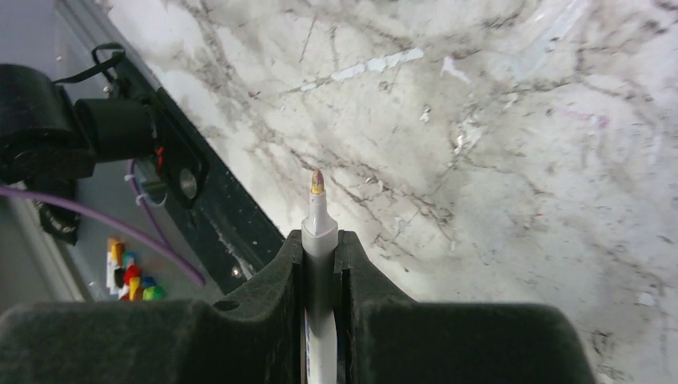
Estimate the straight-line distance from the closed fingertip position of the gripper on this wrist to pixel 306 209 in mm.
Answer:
112

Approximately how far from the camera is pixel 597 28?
0.134 meters

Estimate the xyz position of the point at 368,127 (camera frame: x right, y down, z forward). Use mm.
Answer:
(17, -40, 209)

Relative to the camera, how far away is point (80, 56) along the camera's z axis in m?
0.472

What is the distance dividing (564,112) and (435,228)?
8.5cm

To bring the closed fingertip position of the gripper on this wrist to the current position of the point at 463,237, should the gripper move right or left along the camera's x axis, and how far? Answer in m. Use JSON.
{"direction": "right", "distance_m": 0.073}

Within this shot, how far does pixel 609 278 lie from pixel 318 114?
0.180m

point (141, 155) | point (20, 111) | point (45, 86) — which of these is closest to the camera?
point (20, 111)

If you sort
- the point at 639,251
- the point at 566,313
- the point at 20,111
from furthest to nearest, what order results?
the point at 20,111 > the point at 566,313 > the point at 639,251

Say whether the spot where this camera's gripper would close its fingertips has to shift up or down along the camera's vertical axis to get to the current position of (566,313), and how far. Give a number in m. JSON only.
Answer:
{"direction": "down", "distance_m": 0.038}

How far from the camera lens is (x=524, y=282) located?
17.3 centimetres

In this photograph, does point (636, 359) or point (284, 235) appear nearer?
point (636, 359)

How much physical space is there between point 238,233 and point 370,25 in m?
0.215

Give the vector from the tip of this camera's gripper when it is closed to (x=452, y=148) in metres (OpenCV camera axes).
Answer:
(0.065, -0.042, 0.031)

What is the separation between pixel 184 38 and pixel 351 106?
0.641 ft

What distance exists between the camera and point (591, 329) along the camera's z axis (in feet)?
0.519

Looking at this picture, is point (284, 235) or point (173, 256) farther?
point (173, 256)

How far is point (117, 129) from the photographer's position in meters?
0.326

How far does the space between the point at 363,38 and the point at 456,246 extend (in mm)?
129

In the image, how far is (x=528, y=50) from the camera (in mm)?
150

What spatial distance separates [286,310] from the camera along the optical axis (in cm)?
6.7

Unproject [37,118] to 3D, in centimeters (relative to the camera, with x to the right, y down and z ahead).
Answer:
(-23.5, -5.9, 26.6)

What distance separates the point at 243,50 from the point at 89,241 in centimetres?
56.3

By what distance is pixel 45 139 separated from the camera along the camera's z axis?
10.75 inches

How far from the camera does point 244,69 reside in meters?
0.268

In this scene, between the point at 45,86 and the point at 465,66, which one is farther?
the point at 45,86

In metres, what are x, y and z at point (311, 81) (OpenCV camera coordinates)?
(-0.020, -0.075, 0.229)
